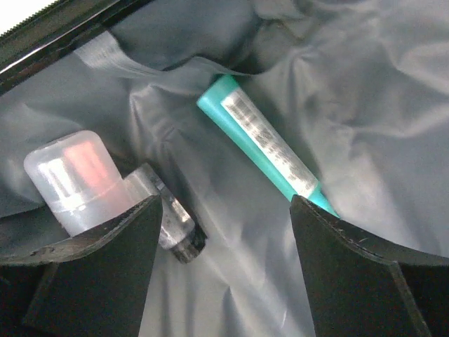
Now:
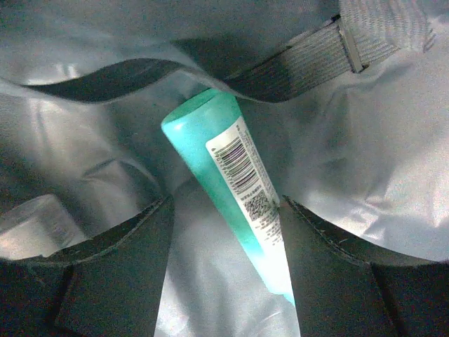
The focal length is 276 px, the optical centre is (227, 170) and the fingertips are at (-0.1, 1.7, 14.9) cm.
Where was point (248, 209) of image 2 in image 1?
[258, 140]
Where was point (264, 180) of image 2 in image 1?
[264, 122]
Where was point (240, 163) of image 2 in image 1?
[244, 111]
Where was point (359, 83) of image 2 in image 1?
[302, 50]
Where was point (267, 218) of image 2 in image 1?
[273, 146]
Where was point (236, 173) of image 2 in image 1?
[243, 118]
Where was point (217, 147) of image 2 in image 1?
[228, 104]
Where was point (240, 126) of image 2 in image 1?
[239, 91]
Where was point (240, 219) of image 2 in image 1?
[255, 148]
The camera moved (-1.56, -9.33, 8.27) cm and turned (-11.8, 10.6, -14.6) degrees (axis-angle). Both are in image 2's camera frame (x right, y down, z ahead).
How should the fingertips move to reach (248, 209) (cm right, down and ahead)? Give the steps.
Match in image 1: (258, 140)
Lens distortion: small
Corrected for the turn = (258, 140) rotated by (11.8, -10.6, 14.6) degrees = (222, 84)
Parallax in y = 84 - 209 = -125 px
Pixels from centre = 84 - 170 = -86 px
Depth = (focal length * move down - pixels from centre * move ahead) / parallax = (276 * (-9.33) - (-86) * 8.27) / (-125) = (-2575.08 - (-711.22)) / (-125) = -1863.86 / (-125) = 14.9 cm
Right of the camera = (x - centre x) * depth / focal length = (248 - 227) * 14.9 / 276 = 1.1 cm
Down from the camera = (y - centre y) * depth / focal length = (209 - 170) * 14.9 / 276 = 2.1 cm
From the fingertips = (right, down, depth) - fingertips = (1.1, 2.1, 14.9) - (-0.1, 1.7, 14.9) = (1.2, 0.4, 0.0) cm
If I closed now, would that point be between the fingertips? yes
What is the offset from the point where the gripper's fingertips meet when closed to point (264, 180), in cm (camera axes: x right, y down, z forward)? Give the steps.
Match in image 1: (264, 122)
Lens distortion: small
Corrected for the turn = (264, 122) rotated by (11.8, -10.6, 14.6) degrees = (233, 67)
Parallax in y = 67 - 180 = -113 px
Pixels from centre = 67 - 170 = -103 px
Depth = (focal length * move down - pixels from centre * move ahead) / parallax = (276 * (-9.33) - (-103) * 8.27) / (-113) = (-2575.08 - (-851.81)) / (-113) = -1723.27 / (-113) = 15.3 cm
Right of the camera = (x - centre x) * depth / focal length = (264 - 227) * 15.3 / 276 = 2.1 cm
Down from the camera = (y - centre y) * depth / focal length = (180 - 170) * 15.3 / 276 = 0.6 cm
From the fingertips = (right, down, depth) - fingertips = (2.1, 0.6, 15.3) - (-0.1, 1.7, 14.9) = (2.2, -1.1, 0.4) cm
If I closed now, would that point be between the fingertips? maybe
